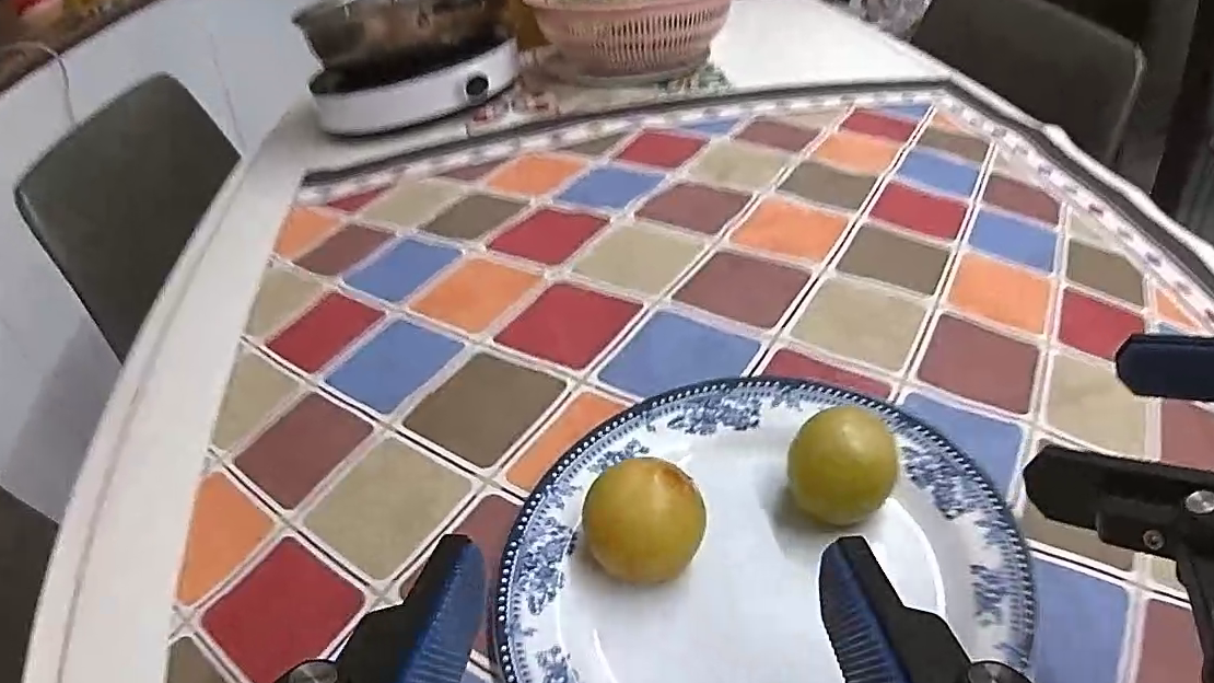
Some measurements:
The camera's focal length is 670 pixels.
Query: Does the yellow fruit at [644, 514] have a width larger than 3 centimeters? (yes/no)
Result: yes
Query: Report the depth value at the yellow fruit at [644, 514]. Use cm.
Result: 24.4 centimeters
